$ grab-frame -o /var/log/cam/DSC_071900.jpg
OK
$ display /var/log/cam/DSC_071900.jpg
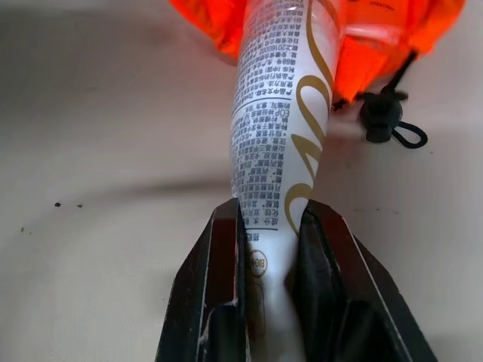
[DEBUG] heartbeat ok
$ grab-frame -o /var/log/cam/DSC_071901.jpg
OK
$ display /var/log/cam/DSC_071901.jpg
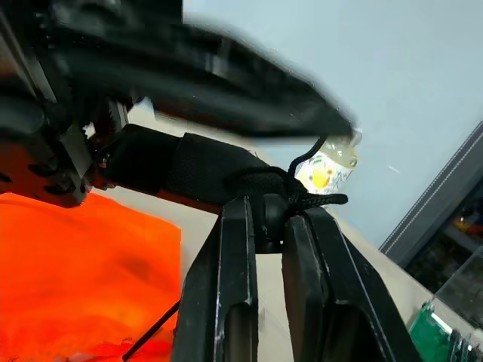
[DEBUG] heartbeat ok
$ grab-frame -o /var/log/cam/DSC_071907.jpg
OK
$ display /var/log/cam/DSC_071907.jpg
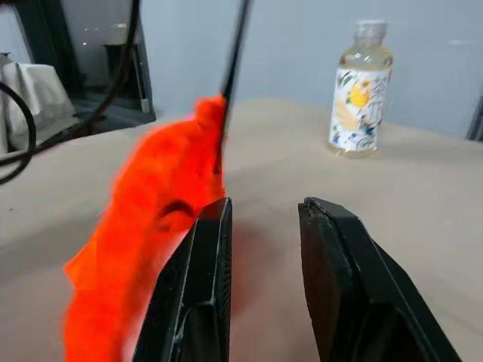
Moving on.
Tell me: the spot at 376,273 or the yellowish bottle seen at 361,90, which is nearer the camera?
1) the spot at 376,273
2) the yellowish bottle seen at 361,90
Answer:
1
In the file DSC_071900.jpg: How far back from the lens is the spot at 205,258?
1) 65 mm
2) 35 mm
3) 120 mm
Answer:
1
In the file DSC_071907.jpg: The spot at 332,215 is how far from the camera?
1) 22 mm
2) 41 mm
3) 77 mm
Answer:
3
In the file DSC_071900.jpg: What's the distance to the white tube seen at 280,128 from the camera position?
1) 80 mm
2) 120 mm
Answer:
1
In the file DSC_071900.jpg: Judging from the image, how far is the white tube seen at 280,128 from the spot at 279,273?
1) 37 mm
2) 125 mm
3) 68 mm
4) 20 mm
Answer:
1
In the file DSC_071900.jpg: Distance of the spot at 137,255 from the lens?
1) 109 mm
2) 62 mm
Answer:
1
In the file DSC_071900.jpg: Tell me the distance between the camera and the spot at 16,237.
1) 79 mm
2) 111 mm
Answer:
2
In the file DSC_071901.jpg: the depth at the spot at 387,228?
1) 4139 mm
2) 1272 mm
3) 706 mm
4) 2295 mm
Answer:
3
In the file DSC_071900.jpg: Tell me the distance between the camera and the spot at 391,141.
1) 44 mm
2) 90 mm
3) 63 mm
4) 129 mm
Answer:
4
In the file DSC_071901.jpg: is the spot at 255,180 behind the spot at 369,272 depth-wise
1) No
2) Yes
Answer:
2
